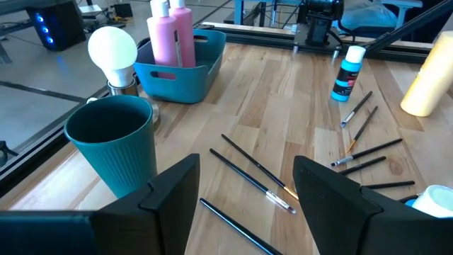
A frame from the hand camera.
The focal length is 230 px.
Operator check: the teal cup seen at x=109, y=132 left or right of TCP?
Left.
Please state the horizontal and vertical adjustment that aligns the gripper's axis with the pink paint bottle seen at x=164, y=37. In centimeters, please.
Left by 11.4 centimeters / up by 6.8 centimeters.
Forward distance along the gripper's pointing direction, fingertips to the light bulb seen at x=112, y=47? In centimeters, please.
About 20.4 centimeters.
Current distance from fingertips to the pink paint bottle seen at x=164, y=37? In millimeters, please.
About 328 millimeters.
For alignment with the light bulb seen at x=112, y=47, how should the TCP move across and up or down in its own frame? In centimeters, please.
Left by 15.5 centimeters / up by 5.5 centimeters.
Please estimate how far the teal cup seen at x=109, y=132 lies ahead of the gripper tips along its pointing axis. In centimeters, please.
About 15.3 centimeters.
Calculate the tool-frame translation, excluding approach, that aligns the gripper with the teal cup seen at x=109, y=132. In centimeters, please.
Left by 14.9 centimeters / down by 3.9 centimeters.
